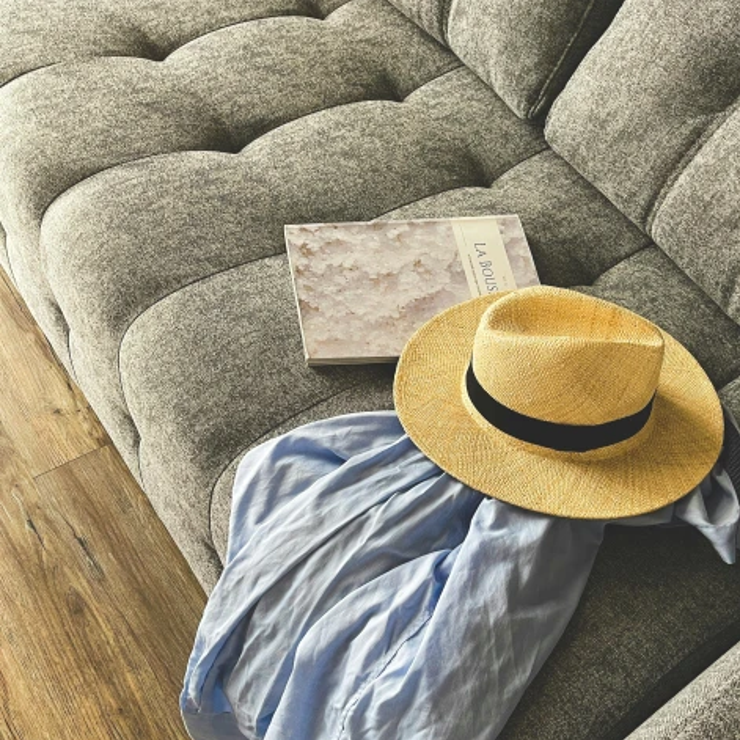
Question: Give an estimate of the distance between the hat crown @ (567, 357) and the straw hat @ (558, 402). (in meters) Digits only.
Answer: 0.05

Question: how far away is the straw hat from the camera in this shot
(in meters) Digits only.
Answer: 1.42

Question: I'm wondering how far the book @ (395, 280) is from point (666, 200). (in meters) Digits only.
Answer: 0.32

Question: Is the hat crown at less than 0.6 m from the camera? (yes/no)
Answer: No.

